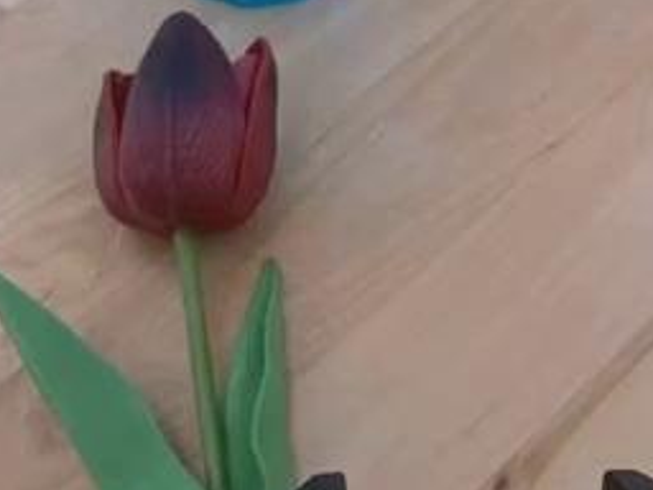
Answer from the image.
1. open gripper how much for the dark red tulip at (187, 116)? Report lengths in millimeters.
about 40 mm
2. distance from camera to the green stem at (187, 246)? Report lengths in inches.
about 7.6 in
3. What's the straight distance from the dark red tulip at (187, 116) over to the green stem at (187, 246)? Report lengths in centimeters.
about 3.2 cm
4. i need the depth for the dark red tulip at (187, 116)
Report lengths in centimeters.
about 17.4 cm
